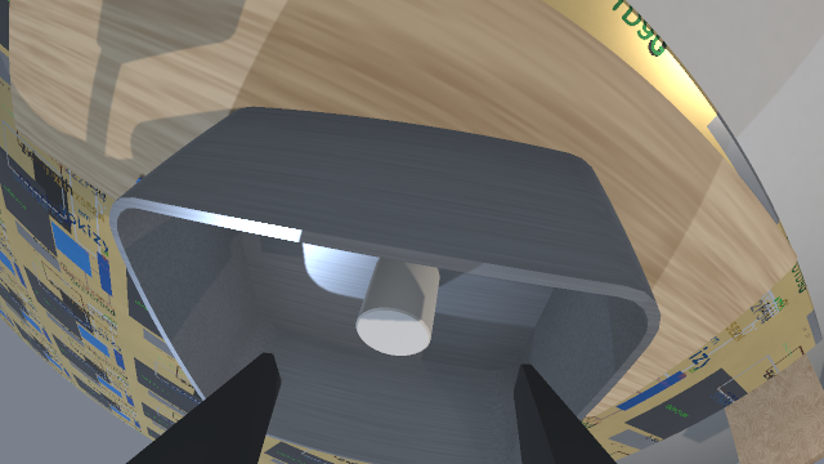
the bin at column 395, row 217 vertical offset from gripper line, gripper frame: Up by 5.7 cm
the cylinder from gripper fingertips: 3.8 cm
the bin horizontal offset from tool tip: Right by 0.2 cm
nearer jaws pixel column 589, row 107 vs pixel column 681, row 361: Pixel column 589, row 107
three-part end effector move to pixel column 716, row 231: Right by 16.0 cm, up by 3.0 cm, forward by 5.7 cm
